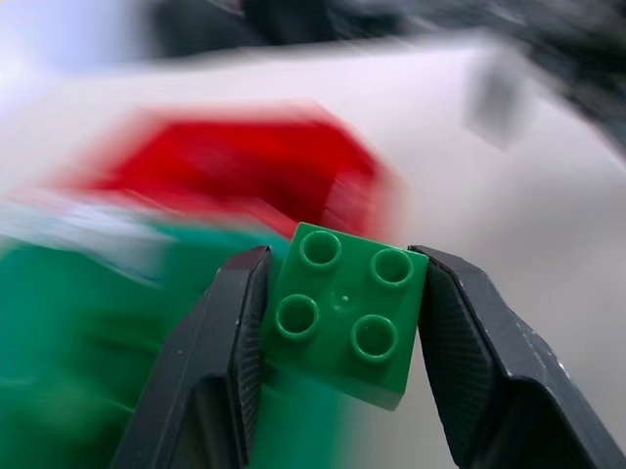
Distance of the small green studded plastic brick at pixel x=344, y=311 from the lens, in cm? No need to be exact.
8 centimetres

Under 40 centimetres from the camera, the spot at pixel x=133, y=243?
yep

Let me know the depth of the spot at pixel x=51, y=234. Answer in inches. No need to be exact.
7 inches

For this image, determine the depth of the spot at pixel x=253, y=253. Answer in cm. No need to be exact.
9 centimetres

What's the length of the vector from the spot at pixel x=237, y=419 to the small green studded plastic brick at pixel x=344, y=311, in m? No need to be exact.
0.03 metres

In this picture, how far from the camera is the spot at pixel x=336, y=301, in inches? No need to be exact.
3 inches

